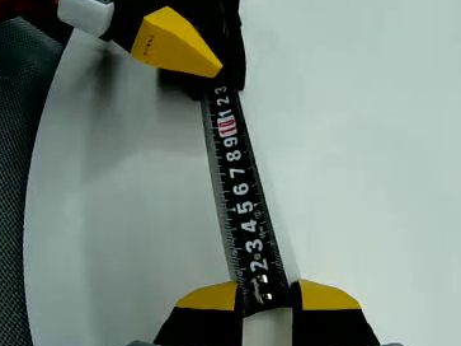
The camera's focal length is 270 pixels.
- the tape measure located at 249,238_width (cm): 2.2
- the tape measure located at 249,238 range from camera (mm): 114
